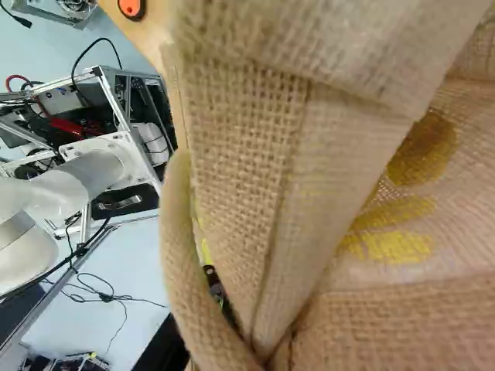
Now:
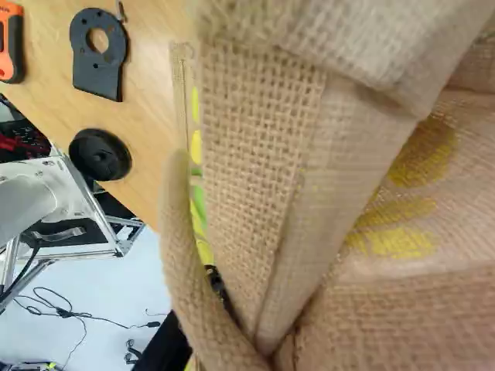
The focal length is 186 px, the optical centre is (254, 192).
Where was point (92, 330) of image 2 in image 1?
[132, 313]
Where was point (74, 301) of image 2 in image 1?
[115, 285]
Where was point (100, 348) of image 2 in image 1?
[140, 331]
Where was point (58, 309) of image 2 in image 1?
[100, 294]
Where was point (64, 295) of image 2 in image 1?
[107, 279]
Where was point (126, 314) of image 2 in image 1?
[164, 294]
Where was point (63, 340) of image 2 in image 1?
[104, 327]
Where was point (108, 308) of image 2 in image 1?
[147, 289]
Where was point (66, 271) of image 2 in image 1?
[108, 254]
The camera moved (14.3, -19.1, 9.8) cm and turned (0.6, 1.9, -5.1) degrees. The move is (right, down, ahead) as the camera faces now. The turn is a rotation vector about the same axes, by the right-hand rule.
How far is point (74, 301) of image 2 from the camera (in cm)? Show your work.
Same point in image 1: (115, 285)
Lens distortion: too large to triangulate
Depth ≈ 158.1 cm
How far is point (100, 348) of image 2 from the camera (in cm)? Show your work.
Same point in image 1: (140, 331)
Lens distortion: too large to triangulate
Depth ≈ 195.7 cm
